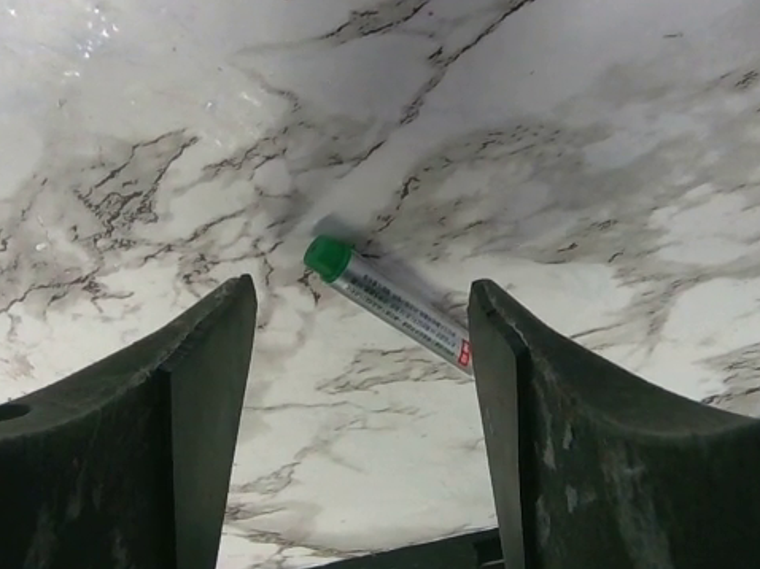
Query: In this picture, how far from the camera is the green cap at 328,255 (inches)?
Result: 6.1 in
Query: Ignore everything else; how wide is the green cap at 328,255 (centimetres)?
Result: 1.1 cm
